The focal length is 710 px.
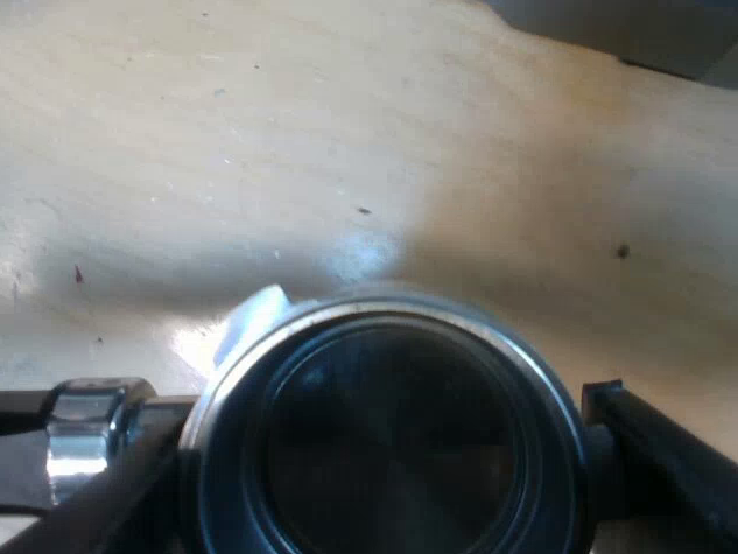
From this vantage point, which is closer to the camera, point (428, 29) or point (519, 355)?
point (519, 355)

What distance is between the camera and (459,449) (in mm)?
116

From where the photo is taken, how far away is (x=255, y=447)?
113mm

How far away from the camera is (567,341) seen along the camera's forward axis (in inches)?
9.26

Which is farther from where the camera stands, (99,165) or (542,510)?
(99,165)

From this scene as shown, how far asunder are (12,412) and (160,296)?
11.7cm

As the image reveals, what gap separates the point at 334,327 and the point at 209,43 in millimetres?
163

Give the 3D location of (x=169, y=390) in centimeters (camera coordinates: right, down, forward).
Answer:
(-7.1, 4.0, 25.5)

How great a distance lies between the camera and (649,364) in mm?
233

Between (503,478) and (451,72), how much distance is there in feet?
0.50

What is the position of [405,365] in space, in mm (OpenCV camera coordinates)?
(6, 14, 115)

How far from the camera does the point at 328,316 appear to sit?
10.4cm

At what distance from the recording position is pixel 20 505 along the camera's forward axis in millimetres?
136

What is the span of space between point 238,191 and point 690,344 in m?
0.16

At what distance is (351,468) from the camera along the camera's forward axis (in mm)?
117

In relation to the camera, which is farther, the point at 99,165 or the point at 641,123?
the point at 99,165

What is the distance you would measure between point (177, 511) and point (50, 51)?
0.20m

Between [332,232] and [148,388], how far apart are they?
0.11 metres

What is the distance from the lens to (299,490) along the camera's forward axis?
0.384 ft

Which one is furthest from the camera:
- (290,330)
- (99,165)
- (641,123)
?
(99,165)

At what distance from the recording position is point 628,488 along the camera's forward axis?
0.322 ft

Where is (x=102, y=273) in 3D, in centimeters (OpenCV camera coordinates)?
(-9.4, -0.1, 25.4)

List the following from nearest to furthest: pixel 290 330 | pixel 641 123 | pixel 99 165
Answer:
pixel 290 330 < pixel 641 123 < pixel 99 165
